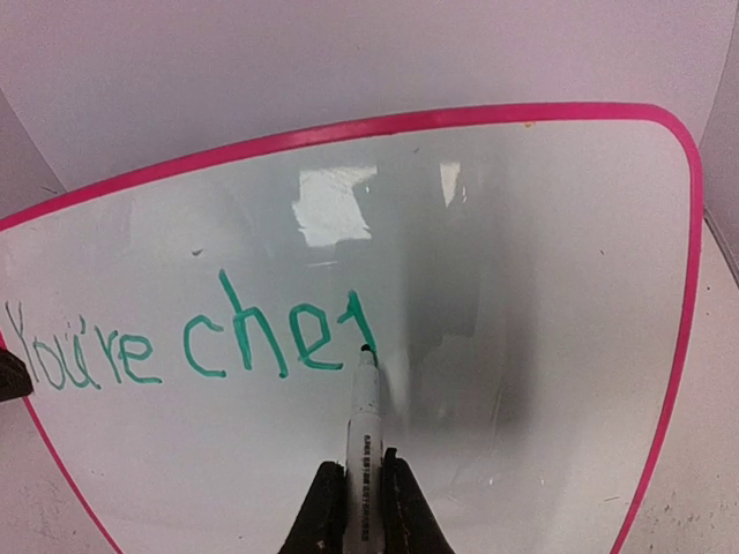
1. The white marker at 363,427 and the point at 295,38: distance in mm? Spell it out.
Four hundred seventy-one millimetres
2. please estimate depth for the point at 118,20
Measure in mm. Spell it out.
Four hundred one millimetres
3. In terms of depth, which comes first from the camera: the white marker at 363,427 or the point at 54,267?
The white marker at 363,427
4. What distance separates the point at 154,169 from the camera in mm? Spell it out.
One hundred thirty millimetres
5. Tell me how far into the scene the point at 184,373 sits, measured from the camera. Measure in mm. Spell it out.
One hundred fifty-three millimetres
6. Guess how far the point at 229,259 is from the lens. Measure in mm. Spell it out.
One hundred thirty-six millimetres
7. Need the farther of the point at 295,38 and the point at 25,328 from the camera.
The point at 295,38
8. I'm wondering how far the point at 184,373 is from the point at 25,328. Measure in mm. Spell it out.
One hundred six millimetres
